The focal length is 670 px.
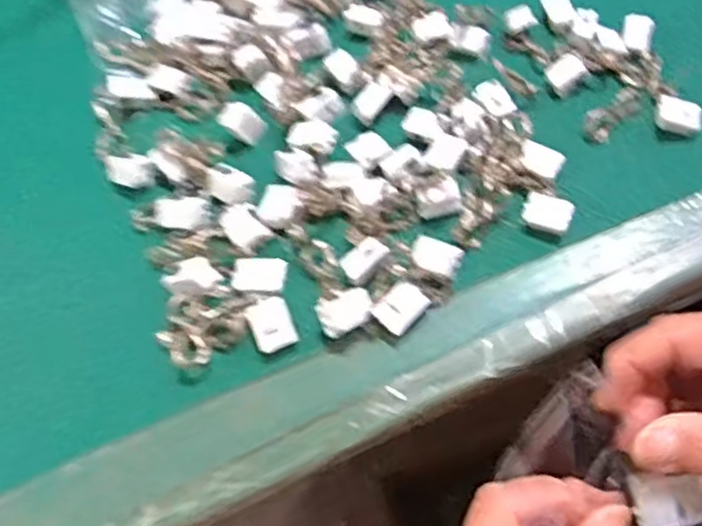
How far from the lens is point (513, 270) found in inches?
16.00

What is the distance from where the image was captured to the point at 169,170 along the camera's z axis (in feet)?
1.593

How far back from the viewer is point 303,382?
16.28 inches

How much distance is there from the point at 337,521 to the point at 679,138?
0.696 metres

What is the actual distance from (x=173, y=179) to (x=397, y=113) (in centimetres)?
15.6

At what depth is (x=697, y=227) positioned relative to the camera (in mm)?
389

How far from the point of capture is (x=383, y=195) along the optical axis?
0.429 m

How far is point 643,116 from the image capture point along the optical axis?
42.2cm

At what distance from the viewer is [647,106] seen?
1.388ft

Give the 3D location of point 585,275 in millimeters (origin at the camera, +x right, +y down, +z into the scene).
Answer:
(143, 8, 391)

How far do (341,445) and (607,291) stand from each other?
0.567 feet

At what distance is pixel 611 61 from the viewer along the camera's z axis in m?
0.427

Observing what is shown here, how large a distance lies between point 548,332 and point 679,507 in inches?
5.54

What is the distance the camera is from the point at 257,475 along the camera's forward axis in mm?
400

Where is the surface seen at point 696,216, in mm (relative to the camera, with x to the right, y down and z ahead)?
(220, -27, 392)

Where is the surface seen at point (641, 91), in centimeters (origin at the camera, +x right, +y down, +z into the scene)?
(20.3, -11.9, 42.7)

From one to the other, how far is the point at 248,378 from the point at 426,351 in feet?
0.338
